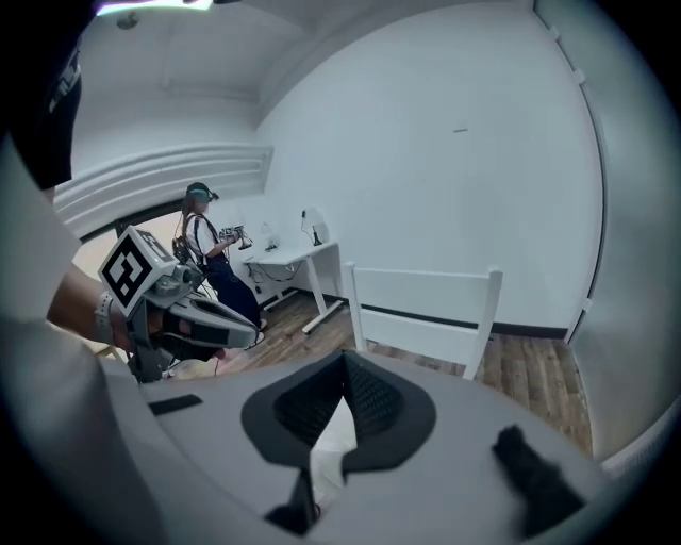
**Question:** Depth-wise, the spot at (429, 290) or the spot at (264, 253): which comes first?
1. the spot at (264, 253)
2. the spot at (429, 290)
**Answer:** 2

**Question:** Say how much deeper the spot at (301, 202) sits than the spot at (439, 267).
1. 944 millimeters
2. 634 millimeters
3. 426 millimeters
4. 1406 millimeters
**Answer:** 2

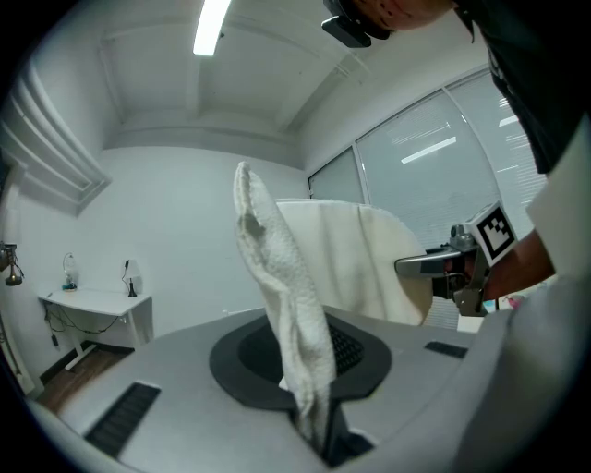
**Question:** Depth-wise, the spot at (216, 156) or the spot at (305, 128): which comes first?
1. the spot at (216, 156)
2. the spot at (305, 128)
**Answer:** 1

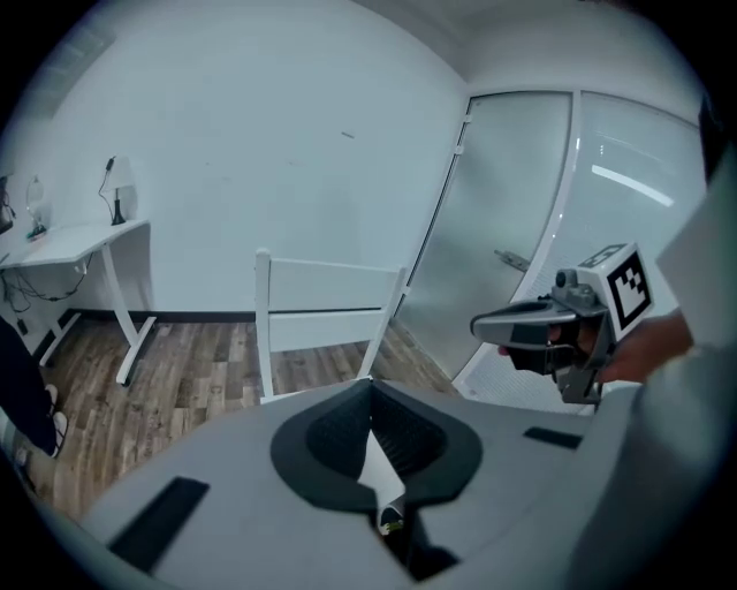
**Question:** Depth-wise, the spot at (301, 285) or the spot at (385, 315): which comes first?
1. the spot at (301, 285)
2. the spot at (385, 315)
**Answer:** 1

